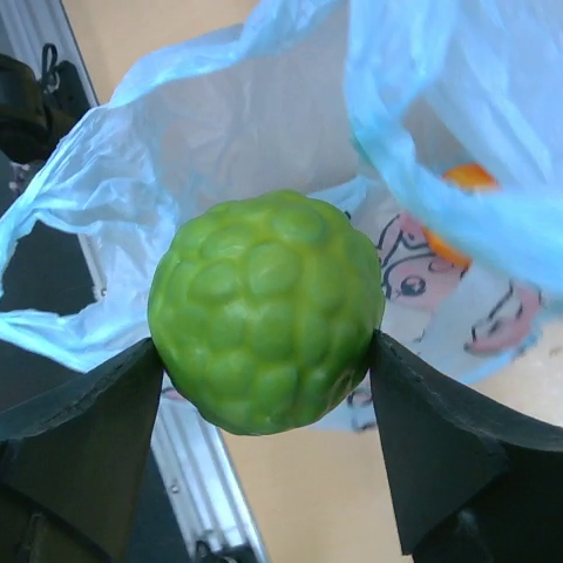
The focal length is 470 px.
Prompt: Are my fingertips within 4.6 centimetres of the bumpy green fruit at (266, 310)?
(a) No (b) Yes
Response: b

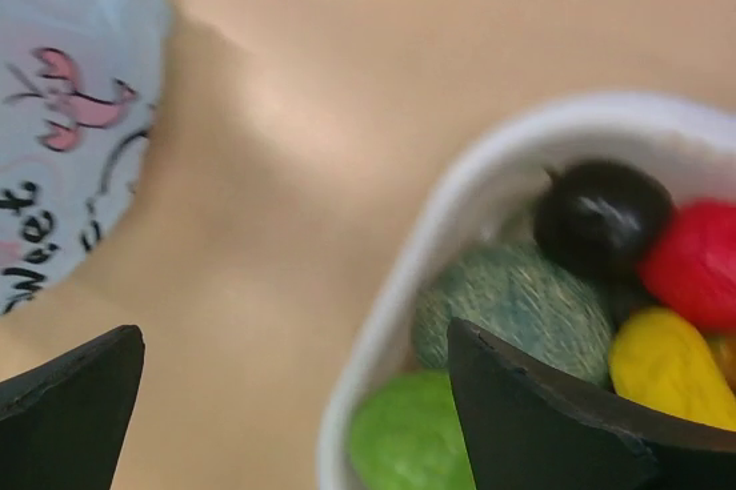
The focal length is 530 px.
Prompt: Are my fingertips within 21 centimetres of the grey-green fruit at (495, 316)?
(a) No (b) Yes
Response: b

